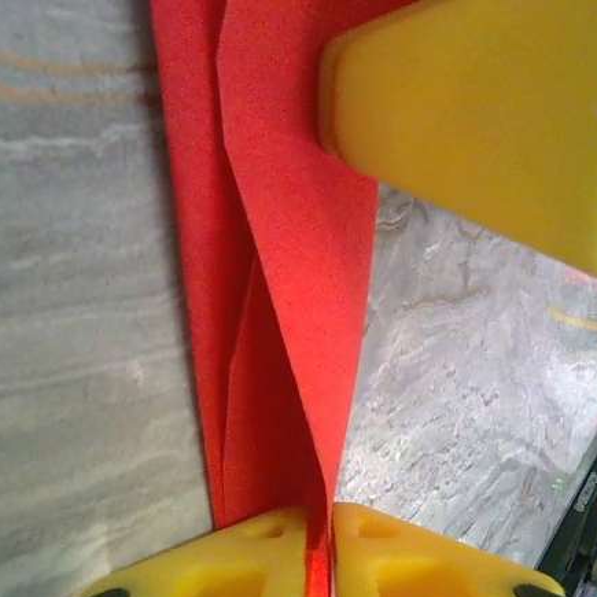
Input: Identify whether the end effector should move up or down in the wrist image to point at the red paper @ x=288, y=206. Format: JSON
Output: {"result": "up"}
Input: Checking: how far is the red paper @ x=288, y=206 from my camera right now? (in mm) Format: JSON
Output: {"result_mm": 73}
